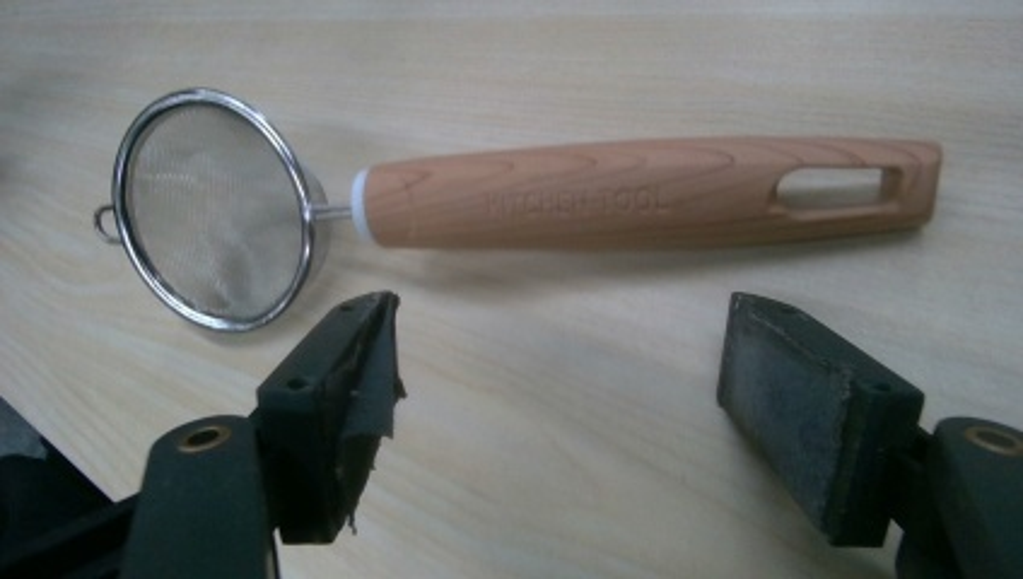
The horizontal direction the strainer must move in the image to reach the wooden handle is right.
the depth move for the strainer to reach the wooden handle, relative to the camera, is closer
